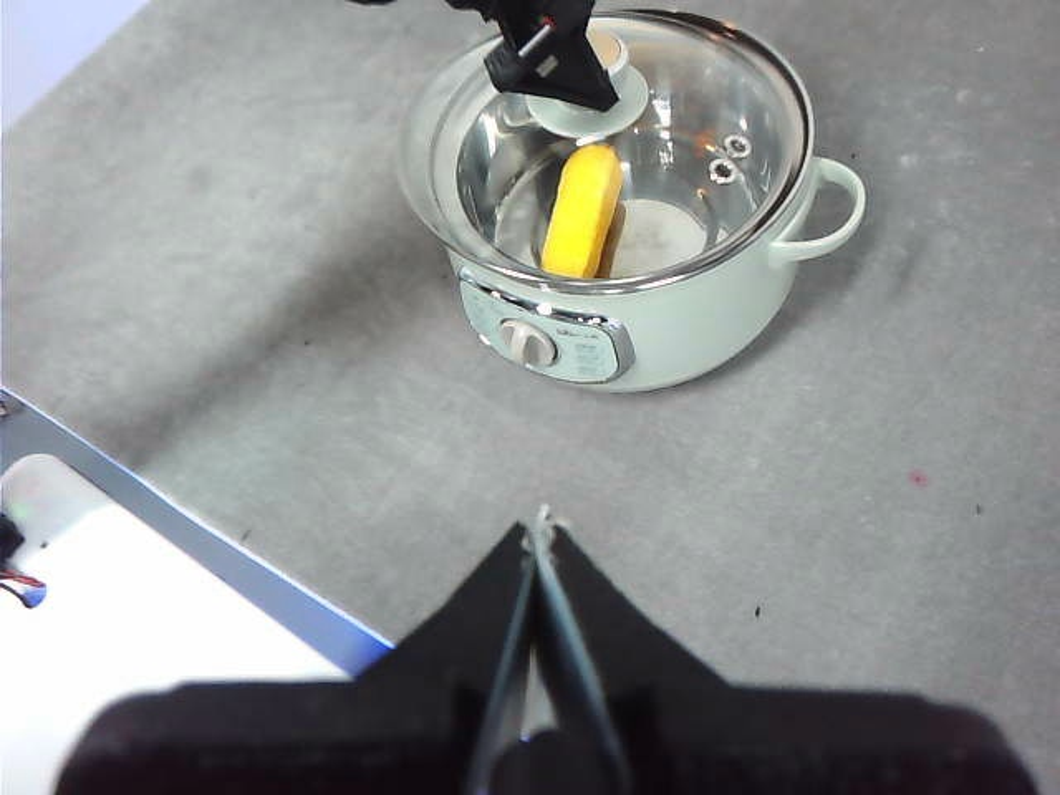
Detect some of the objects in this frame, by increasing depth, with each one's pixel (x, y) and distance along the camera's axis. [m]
yellow oblong object: [592, 179]; 0.510 m
white electric cooking pot: [726, 189]; 0.516 m

